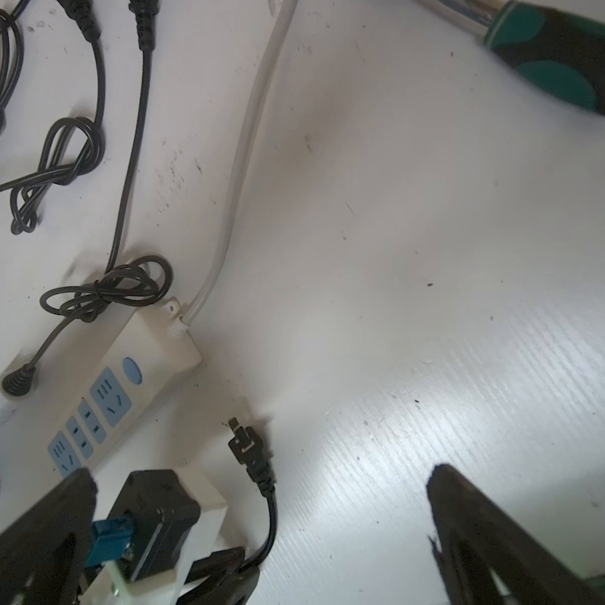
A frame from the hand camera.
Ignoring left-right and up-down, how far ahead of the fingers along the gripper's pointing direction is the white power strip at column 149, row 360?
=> The white power strip at column 149, row 360 is 12.8 cm ahead.
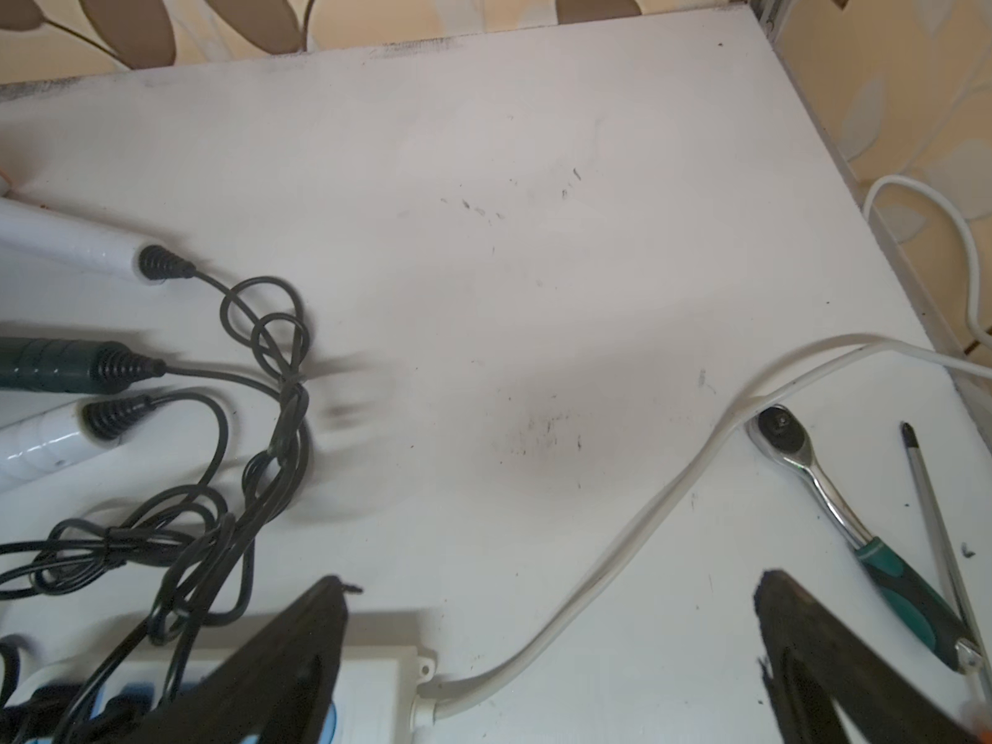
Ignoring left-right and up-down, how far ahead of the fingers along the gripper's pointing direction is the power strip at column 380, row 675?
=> The power strip at column 380, row 675 is 5.6 cm ahead.
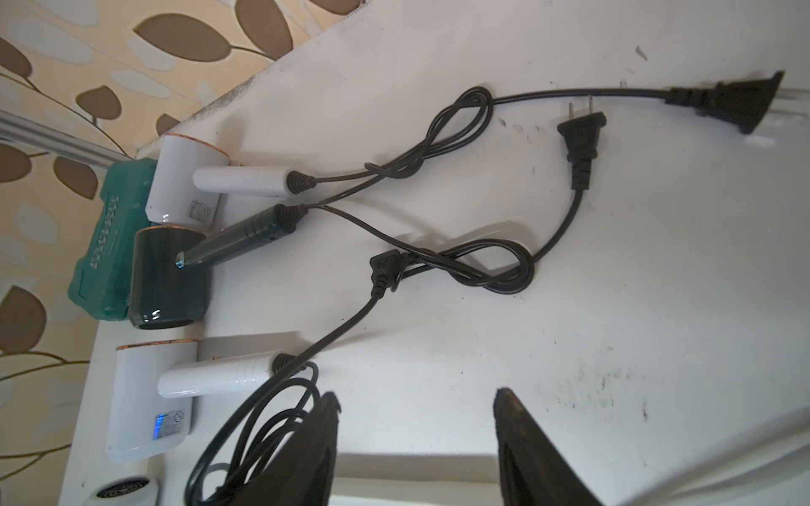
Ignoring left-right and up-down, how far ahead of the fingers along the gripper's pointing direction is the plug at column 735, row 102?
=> The plug at column 735, row 102 is 11.3 cm ahead.
